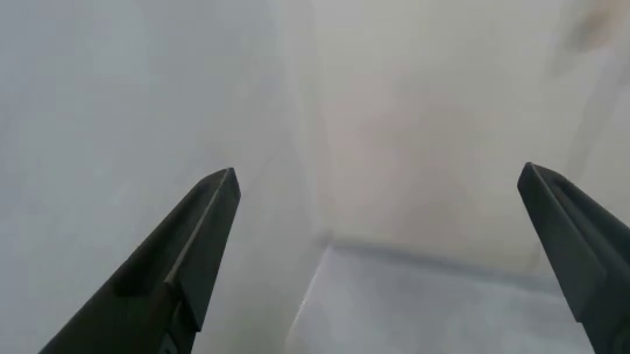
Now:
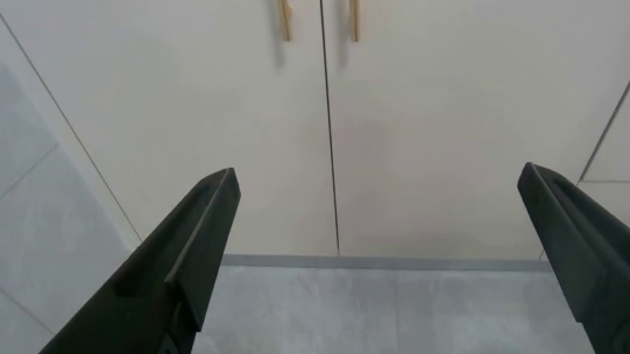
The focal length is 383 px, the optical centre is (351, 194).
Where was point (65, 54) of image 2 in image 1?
[360, 47]
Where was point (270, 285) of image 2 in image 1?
[446, 290]
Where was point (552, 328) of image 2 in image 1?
out of view
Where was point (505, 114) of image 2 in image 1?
out of view
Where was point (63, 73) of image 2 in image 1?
[348, 64]
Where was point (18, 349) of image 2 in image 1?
[258, 307]
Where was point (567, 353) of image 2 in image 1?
out of view
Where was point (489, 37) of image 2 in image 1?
out of view
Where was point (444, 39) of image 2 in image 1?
out of view
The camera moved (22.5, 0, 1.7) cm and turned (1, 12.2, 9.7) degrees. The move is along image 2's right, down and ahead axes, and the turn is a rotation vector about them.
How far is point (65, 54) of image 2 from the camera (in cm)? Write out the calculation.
In image 1: (360, 47)
Lens distortion: small
Corrected for the turn = (360, 47) rotated by (-1, -12.2, -9.7) degrees = (253, 59)
Shift in x = 253 - 65 = 188 px
Pixels from centre = 253 - 351 = -98 px
Depth = (focal length * move right - pixels from centre * move ahead) / shift = (383 * 22.5 - (-98) * 1.7) / 188 = (8617.5 - (-166.6)) / 188 = 8784.1 / 188 = 46.7 cm
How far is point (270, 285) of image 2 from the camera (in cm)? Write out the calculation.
In image 1: (446, 290)
Lens distortion: small
Corrected for the turn = (446, 290) rotated by (-1, -12.2, -9.7) degrees = (378, 284)
Shift in x = 378 - 270 = 108 px
Pixels from centre = 378 - 351 = 27 px
Depth = (focal length * move right - pixels from centre * move ahead) / shift = (383 * 22.5 - 27 * 1.7) / 108 = (8617.5 - 45.9) / 108 = 8571.6 / 108 = 79.4 cm
